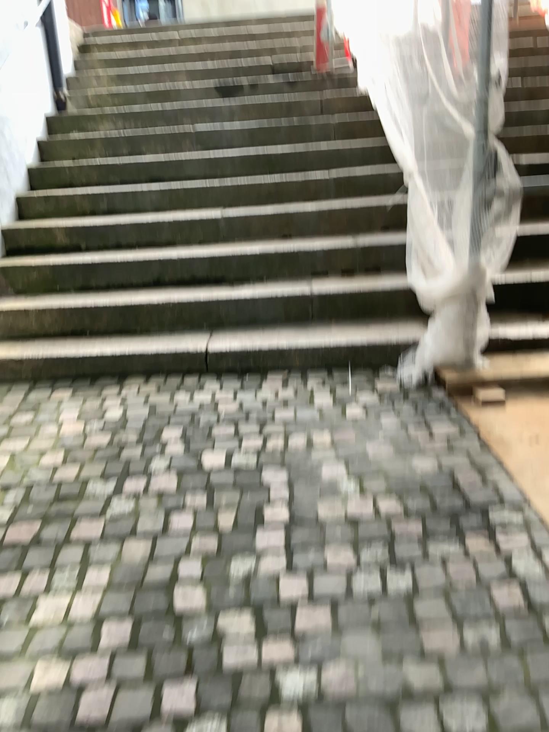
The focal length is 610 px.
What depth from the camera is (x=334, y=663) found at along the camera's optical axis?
4.88 ft

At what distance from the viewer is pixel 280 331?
3055 millimetres

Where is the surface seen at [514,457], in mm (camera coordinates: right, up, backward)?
(839, -346, -2115)

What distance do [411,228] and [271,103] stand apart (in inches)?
82.5

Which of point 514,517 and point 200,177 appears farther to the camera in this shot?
point 200,177

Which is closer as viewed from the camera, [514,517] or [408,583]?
[408,583]

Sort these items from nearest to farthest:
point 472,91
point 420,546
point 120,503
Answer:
point 420,546 < point 120,503 < point 472,91

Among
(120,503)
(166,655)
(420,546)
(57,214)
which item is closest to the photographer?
(166,655)

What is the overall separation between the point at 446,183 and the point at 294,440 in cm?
135

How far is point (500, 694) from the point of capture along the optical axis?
4.58ft

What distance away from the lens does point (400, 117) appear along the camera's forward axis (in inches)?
143

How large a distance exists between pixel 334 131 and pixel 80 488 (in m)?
3.24

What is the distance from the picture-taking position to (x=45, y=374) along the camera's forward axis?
2973 mm

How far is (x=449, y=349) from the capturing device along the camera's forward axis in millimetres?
2672

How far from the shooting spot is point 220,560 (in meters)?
1.82

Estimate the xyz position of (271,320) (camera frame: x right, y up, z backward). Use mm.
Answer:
(-8, 195, -3141)

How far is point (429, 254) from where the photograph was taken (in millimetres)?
3125

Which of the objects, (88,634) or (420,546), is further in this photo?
(420,546)

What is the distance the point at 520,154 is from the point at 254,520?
327cm

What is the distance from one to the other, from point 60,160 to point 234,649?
3736 millimetres

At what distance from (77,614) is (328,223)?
8.76ft

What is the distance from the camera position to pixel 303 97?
4832mm

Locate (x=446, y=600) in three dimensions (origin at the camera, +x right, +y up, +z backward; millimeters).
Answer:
(464, -651, -1635)
